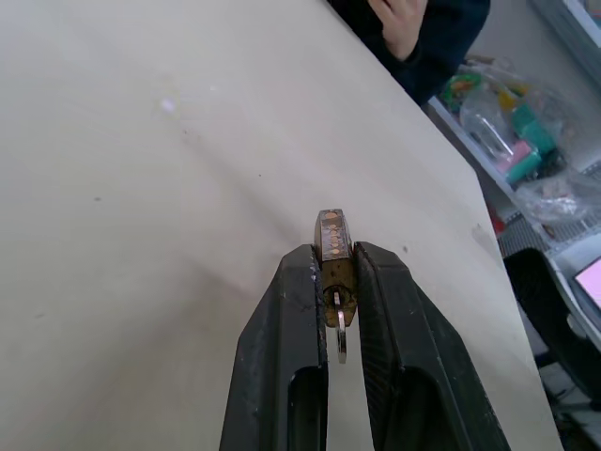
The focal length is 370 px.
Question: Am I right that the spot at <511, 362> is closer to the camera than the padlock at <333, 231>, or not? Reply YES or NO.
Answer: NO.

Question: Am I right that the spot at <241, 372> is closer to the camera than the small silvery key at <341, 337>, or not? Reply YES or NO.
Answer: YES.

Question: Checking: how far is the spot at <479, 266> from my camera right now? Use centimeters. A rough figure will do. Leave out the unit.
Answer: 31

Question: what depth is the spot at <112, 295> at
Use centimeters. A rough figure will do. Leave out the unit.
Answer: 9

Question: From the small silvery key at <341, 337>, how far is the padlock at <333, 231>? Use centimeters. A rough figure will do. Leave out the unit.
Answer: 3

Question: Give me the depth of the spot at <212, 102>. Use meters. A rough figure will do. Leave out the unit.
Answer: 0.17

